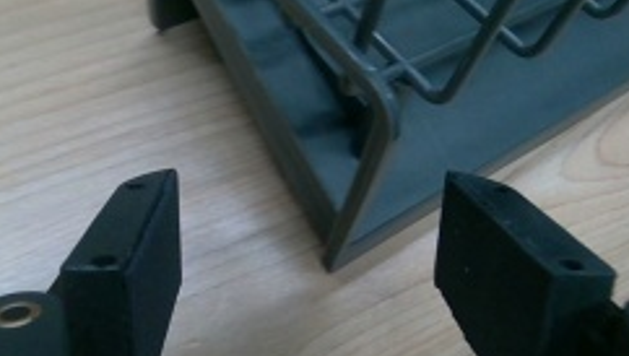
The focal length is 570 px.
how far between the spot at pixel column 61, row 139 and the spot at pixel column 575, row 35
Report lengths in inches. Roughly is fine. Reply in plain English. Just about 6 inches.
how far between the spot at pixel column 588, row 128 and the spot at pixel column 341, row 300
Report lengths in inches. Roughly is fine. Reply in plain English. Just about 4 inches.
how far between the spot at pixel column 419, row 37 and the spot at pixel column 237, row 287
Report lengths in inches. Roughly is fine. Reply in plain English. Just about 3 inches.
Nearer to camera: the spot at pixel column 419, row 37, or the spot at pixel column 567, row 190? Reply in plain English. It's the spot at pixel column 419, row 37.
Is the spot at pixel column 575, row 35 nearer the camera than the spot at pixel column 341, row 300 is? nope
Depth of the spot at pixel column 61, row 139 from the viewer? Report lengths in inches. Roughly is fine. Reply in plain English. Looks like 6 inches.
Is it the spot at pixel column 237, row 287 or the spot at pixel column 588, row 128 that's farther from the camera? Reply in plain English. My answer is the spot at pixel column 588, row 128.
